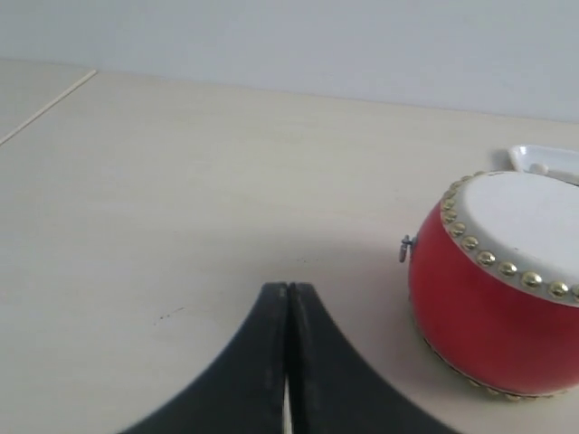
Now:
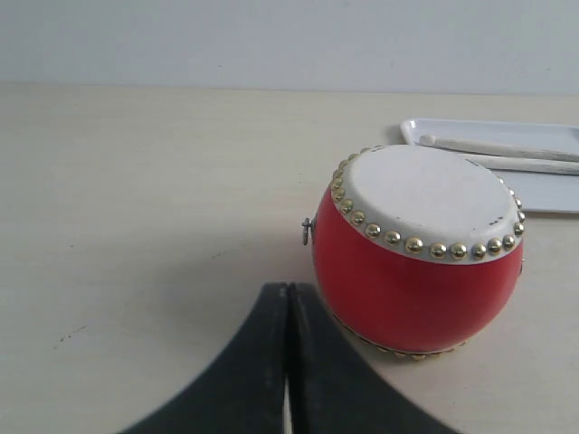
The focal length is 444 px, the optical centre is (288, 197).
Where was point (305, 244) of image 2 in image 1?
[401, 261]
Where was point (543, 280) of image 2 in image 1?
out of view
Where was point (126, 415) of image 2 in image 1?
hidden
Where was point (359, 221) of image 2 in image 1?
[471, 247]
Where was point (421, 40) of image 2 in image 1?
[541, 63]
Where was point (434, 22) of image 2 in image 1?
[559, 45]
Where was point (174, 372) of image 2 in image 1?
hidden
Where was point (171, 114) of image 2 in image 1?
[274, 117]
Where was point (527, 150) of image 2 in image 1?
out of view
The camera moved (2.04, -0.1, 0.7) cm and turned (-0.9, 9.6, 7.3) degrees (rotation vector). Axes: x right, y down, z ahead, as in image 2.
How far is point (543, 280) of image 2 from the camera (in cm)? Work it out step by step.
Same point in image 1: out of view, so can't triangulate
Depth ≈ 37.1 cm
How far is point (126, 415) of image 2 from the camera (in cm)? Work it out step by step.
Same point in image 1: hidden, so can't triangulate
Depth ≈ 26.3 cm
